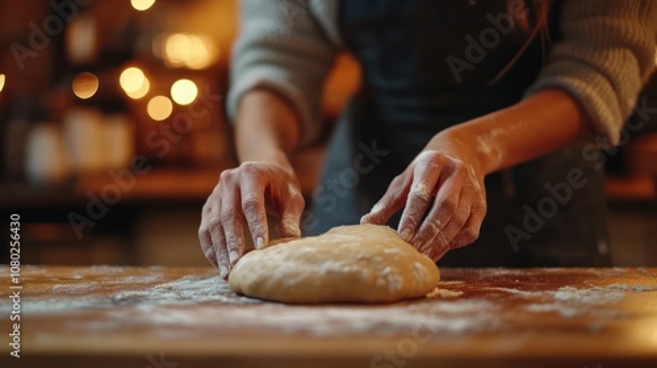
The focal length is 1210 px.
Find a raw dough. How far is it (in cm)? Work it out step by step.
Pixel: (337, 270)
Endpoints: (231, 272), (434, 264)
Size in pixels = √((434 - 231)² + (272 - 264)²) = 203 px
True size ≈ 22.0 cm
Distance from the camera = focal length · true size / size in pixels = 1210 · 22.0 / 203 = 131.1 cm
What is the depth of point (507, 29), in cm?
180.0
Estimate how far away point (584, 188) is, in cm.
183.5
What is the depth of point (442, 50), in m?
1.840
